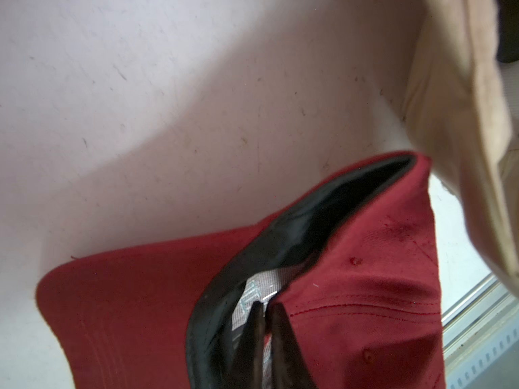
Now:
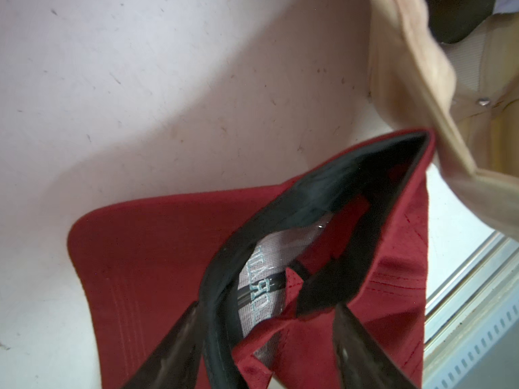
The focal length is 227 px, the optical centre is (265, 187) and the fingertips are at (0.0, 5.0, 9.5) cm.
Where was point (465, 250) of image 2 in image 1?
[477, 275]
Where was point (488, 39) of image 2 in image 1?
out of view
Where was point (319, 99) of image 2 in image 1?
[352, 112]
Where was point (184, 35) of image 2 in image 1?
[207, 25]
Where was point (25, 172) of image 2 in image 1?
[5, 180]
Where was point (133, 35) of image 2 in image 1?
[144, 20]
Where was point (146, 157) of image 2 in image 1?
[153, 167]
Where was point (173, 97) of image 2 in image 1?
[189, 99]
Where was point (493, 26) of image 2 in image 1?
out of view
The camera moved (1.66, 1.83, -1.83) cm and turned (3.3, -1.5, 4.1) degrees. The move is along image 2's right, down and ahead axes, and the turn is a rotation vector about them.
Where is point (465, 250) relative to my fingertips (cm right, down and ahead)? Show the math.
Match in image 1: (477, 275)
Lens distortion: small
Without the rotation = (477, 275) rotated by (-3.3, 1.5, -4.1) degrees = (500, 276)
Parallax in x = 500 − 465 = 35 px
Pixels from centre = 500 − 265 = 235 px
Depth = (focal length × move right − pixels from centre × move ahead) ÷ parallax = (227 × 1.66 − 235 × (-1.83)) ÷ 35 = (376.82 − (-430.05)) ÷ 35 = 806.87 ÷ 35 = 23.1 cm
Right of the camera ≈ 20.3 cm
Down from the camera ≈ 6.0 cm
Offset = (right, down, depth) − fingertips = (20.3, 6.0, 23.1) − (0.0, 5.0, 9.5) = (20.3, 1.0, 13.6) cm
Between the fingers? no
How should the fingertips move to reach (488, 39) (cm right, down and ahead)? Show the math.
Match in image 1: out of view, so can't triangulate
Depth ≈ 15.8 cm
Right of the camera ≈ 15.5 cm
Down from the camera ≈ -9.7 cm
Offset = (right, down, depth) − fingertips = (15.5, -9.7, 15.8) − (0.0, 5.0, 9.5) = (15.5, -14.7, 6.3) cm
Between the fingers? no
